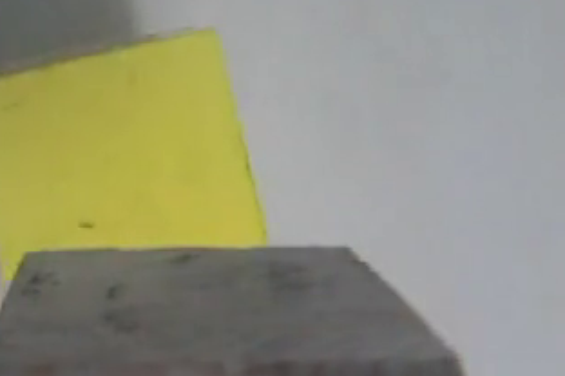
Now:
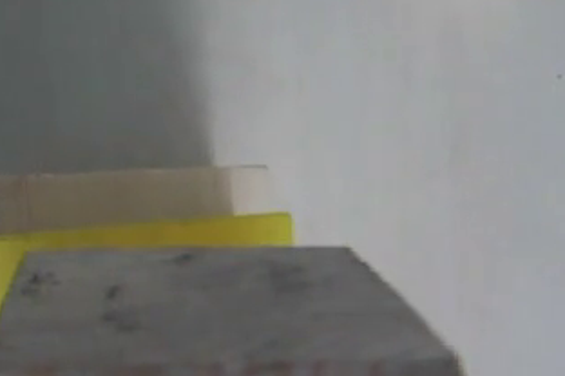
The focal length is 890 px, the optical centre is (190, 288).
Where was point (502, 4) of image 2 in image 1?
out of view
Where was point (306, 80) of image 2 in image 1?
out of view
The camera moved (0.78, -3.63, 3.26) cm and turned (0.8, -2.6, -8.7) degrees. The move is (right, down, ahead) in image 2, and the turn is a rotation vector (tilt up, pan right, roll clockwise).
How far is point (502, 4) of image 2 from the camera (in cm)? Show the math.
In image 1: out of view, so can't triangulate
Depth by eye ≈ 31.3 cm
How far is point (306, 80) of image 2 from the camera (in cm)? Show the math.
In image 1: out of view, so can't triangulate
Depth by eye ≈ 30.7 cm
